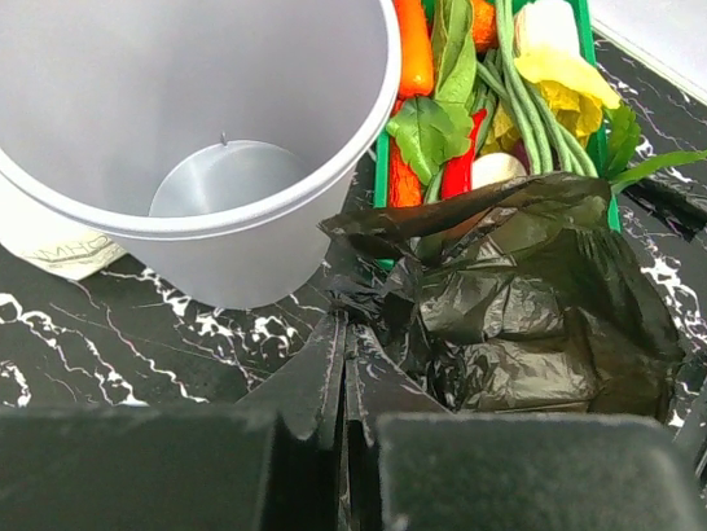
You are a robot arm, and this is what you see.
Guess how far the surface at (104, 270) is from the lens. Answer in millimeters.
507 mm.
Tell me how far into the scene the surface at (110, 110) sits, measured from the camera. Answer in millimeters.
412 mm.
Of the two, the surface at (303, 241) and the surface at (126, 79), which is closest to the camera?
The surface at (303, 241).
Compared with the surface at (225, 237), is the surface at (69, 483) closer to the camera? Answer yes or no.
Yes.
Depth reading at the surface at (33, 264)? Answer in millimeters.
502 mm.
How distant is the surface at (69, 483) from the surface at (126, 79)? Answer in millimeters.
448 mm.
